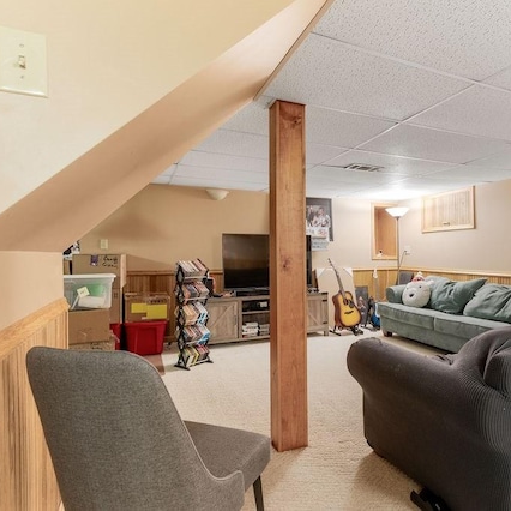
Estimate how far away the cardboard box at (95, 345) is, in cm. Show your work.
Edges: (69, 344), (116, 344)
Real span ≈ 35.5 cm
Apparent span = 116 - 69 = 47 px
Focal length ≈ 390 px
Distance from the camera = focal length · real span / apparent span = 390 · 35.5 / 47 = 294.6 cm
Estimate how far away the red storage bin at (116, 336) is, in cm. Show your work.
Edges: (116, 323), (116, 350)
Real span ≈ 29.7 cm
Apparent span = 350 - 323 = 27 px
Distance from the camera = focal length · real span / apparent span = 390 · 29.7 / 27 = 429.0 cm
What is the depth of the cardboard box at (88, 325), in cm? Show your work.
Edges: (68, 328), (110, 328)
Real span ≈ 31.3 cm
Apparent span = 110 - 68 = 42 px
Distance from the camera = focal length · real span / apparent span = 390 · 31.3 / 42 = 290.6 cm
